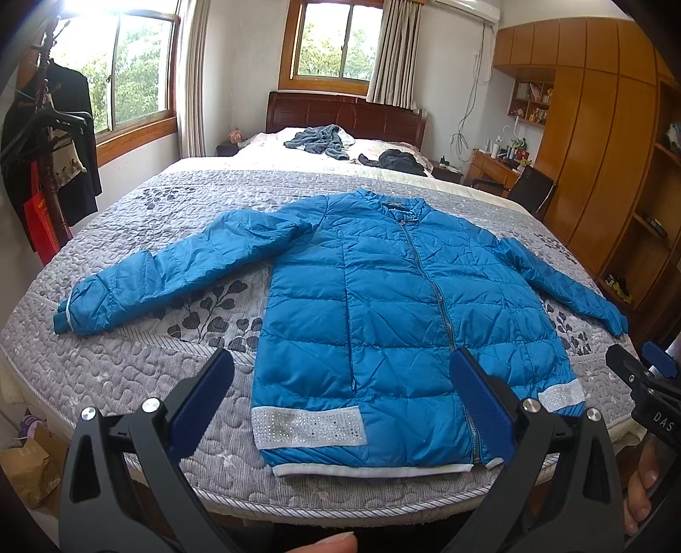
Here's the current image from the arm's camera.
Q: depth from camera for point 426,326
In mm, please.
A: 298 mm
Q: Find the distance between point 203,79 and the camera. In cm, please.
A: 189 cm
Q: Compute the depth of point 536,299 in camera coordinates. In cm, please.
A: 37 cm
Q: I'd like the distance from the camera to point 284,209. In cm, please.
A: 49 cm
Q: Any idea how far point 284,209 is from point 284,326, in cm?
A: 28 cm
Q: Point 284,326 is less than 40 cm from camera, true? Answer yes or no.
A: yes
